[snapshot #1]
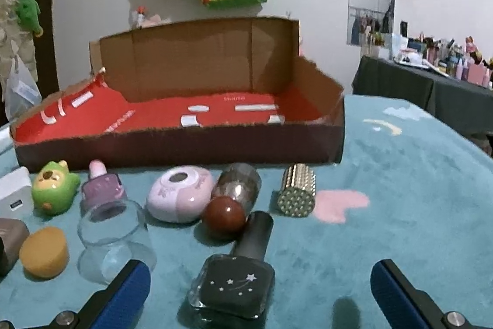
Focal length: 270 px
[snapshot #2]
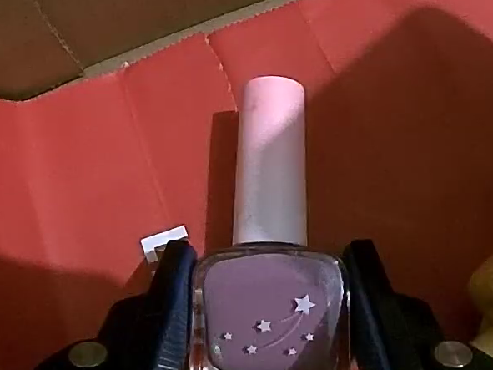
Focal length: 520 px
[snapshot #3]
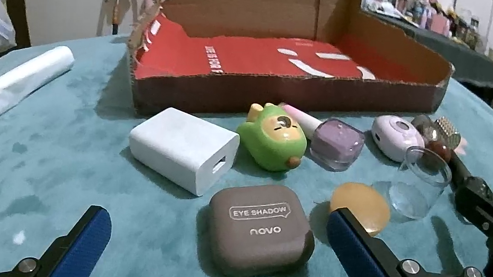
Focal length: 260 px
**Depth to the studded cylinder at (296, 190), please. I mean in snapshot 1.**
17.1 cm

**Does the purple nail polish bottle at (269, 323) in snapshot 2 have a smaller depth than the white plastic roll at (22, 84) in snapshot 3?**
yes

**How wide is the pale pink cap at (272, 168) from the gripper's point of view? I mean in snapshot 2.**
1.6 cm

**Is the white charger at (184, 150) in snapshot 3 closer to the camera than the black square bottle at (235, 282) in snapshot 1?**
no

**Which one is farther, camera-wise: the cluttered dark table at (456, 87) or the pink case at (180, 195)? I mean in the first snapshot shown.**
the cluttered dark table

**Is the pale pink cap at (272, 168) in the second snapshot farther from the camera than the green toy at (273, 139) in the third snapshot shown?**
no

